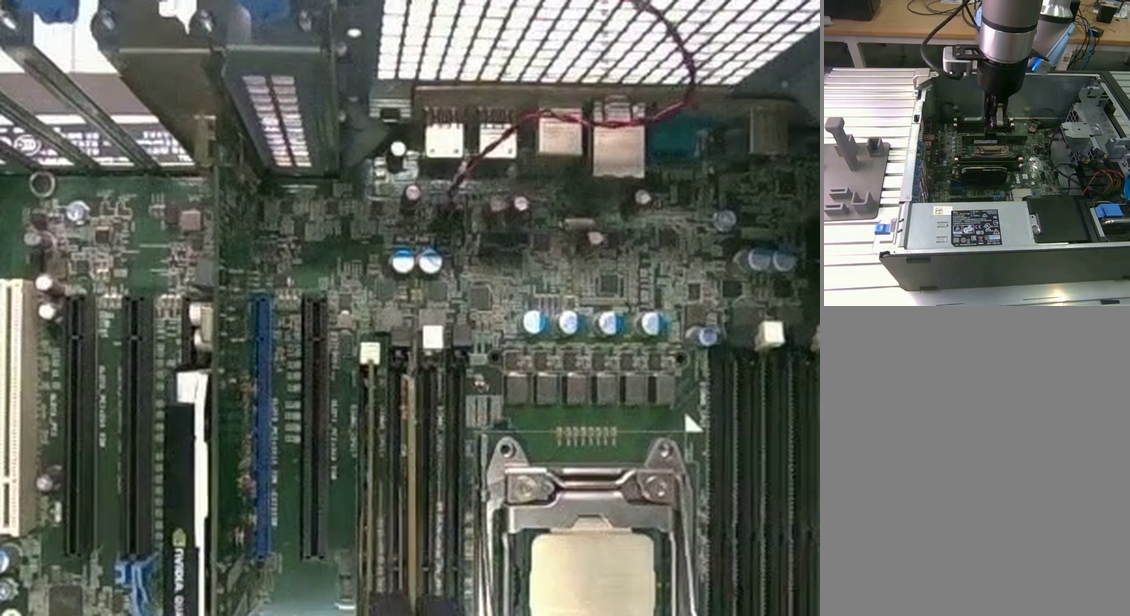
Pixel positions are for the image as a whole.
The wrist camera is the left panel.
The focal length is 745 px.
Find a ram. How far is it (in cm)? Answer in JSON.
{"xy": [416, 482], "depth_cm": 25.9}
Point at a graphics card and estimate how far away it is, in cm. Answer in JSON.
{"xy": [186, 537], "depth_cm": 19.0}
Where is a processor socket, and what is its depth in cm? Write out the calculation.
Location: (584, 584)
Endpoints: (482, 566), (694, 568)
Apparent span = √((694 − 482)² + (568 − 566)²) = 212 px
Real span ≈ 7.4 cm
Distance from the camera = focal length × real span / apparent span = 745 × 7.4 / 212 = 26.0 cm
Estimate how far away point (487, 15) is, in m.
0.18
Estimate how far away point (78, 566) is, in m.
0.26
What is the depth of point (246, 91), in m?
0.17
